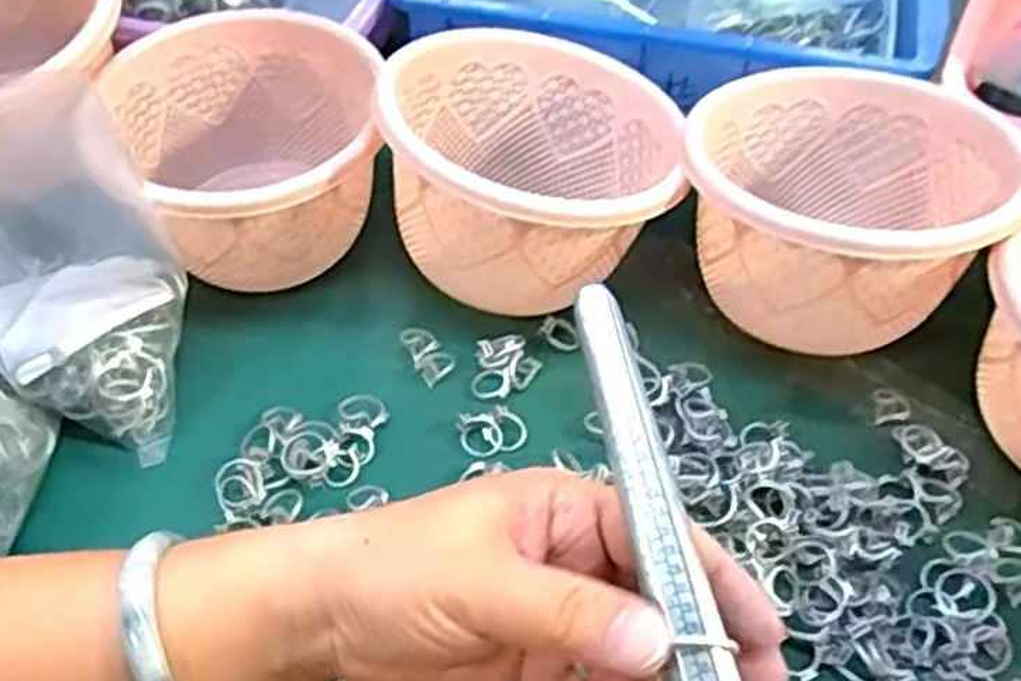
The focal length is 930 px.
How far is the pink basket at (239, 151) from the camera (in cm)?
48.3
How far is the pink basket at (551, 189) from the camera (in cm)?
45.9
